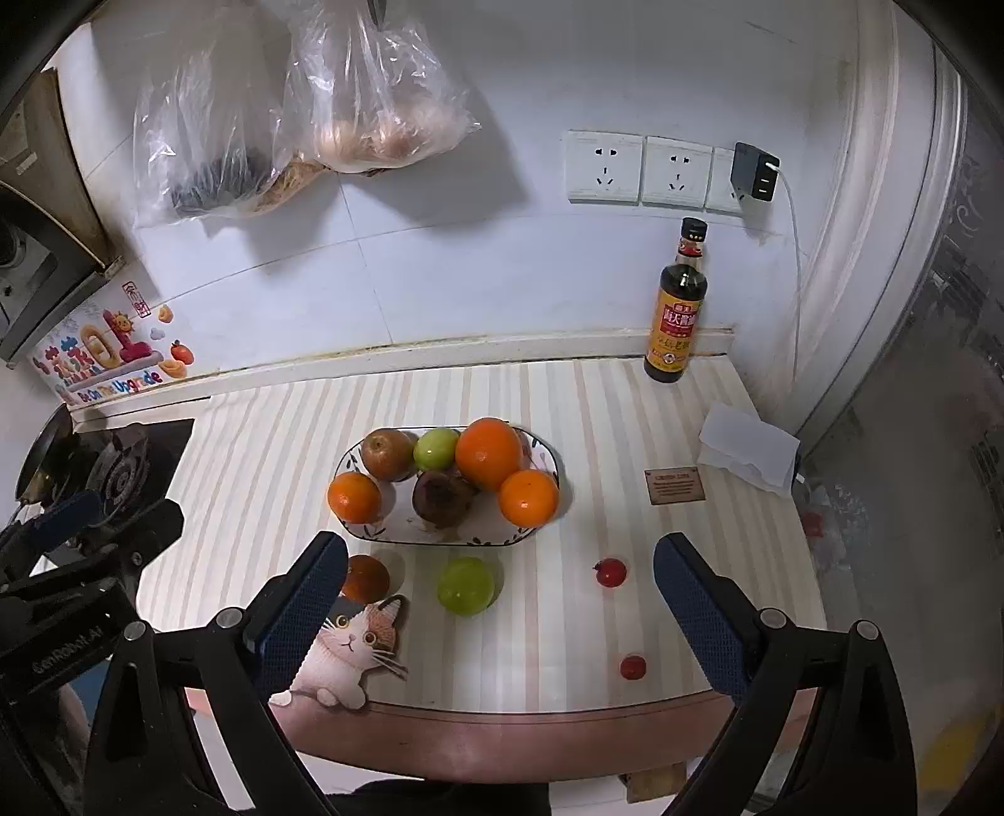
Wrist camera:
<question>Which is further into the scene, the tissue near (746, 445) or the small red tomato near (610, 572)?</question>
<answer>The tissue.</answer>
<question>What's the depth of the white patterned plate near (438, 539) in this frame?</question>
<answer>Approximately 41.8 cm.</answer>
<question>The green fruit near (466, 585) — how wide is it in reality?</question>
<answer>Approximately 5.7 cm.</answer>
